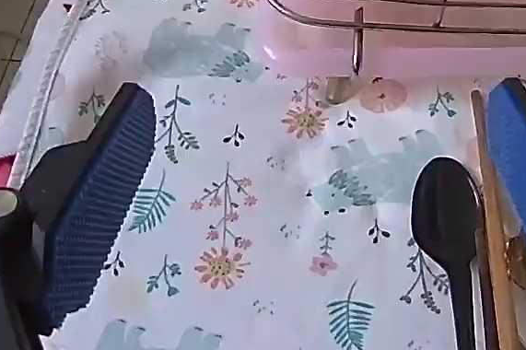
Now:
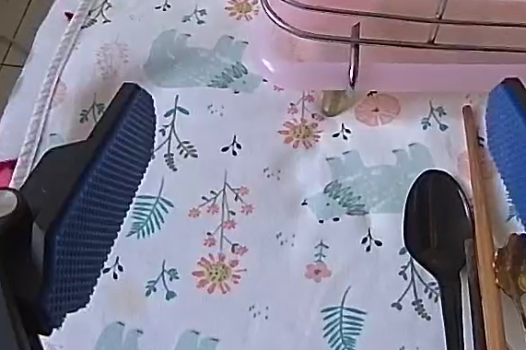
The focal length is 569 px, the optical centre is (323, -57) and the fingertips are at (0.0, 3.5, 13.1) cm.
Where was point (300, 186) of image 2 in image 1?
[305, 176]
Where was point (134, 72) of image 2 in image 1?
[133, 62]
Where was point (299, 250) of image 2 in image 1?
[304, 243]
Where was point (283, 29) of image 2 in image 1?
[284, 16]
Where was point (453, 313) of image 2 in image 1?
[463, 306]
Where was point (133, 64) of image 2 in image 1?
[132, 54]
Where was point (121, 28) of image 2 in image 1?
[120, 18]
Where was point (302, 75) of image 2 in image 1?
[305, 62]
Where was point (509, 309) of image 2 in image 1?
[522, 300]
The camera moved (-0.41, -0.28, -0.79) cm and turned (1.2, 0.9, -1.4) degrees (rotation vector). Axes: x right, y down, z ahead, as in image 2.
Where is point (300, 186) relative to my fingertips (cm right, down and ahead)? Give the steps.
Match in image 1: (305, 176)
Lens distortion: large, but it mostly cancels out here
Without the rotation = (305, 176) rotated by (-1.2, -0.9, 1.4) degrees = (290, 190)
Shift in x = 290 - 300 = -10 px
Pixels from centre = 290 - 323 = -33 px
Depth = (focal length * move right - pixels from centre * move ahead) / shift = (569 * (-0.41) - (-33) * (-0.79)) / (-10) = (-233.29 - 26.07) / (-10) = -259.36 / (-10) = 25.9 cm
Right of the camera ~ -1.1 cm
Down from the camera ~ 11.8 cm
Offset = (right, down, depth) - fingertips = (-1.1, 11.8, 25.9) - (0.0, 3.5, 13.1) = (-1.1, 8.3, 12.8) cm
Between the fingers? no
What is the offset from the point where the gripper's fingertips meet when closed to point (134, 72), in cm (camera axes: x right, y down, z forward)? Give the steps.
Match in image 1: (133, 62)
Lens distortion: too large to triangulate
Depth by eye ~ 29.0 cm
Right of the camera ~ -10.3 cm
Down from the camera ~ 7.0 cm
Offset = (right, down, depth) - fingertips = (-10.3, 7.0, 29.0) - (0.0, 3.5, 13.1) = (-10.3, 3.5, 15.9) cm
Between the fingers? no
